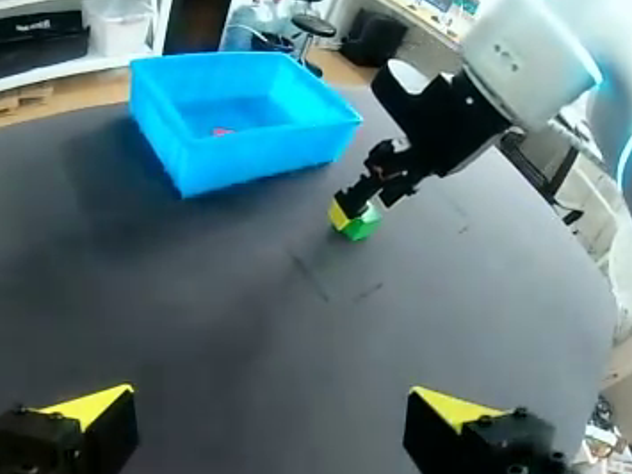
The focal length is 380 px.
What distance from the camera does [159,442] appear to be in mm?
199

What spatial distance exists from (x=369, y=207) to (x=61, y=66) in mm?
1686

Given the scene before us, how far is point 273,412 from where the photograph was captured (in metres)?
0.24

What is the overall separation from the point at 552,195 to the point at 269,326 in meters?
1.56

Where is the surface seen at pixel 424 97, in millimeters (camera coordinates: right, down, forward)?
(90, -113, 282)

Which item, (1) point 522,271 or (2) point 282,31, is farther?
(2) point 282,31

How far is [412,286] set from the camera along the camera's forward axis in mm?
383

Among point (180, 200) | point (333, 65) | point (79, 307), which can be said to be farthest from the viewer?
point (333, 65)

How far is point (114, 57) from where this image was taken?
147.9 cm

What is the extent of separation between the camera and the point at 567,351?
0.43m

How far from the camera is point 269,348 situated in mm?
276

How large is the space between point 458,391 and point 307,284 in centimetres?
17.9

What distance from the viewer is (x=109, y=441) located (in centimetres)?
7.8

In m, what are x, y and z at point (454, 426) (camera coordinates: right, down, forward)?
(0.037, 0.047, 0.082)

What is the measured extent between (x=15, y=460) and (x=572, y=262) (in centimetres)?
81.7

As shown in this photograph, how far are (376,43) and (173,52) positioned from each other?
1.68 m

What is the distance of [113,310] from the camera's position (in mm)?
244

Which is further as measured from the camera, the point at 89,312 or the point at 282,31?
the point at 282,31

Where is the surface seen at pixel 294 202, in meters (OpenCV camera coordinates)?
(-0.022, -0.037, 0.395)

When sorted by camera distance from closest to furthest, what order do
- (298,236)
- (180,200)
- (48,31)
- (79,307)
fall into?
(79,307) → (180,200) → (298,236) → (48,31)

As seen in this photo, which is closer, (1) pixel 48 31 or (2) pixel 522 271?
(2) pixel 522 271

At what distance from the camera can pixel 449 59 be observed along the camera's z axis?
2.64 meters

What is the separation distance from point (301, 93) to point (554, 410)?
51.8cm
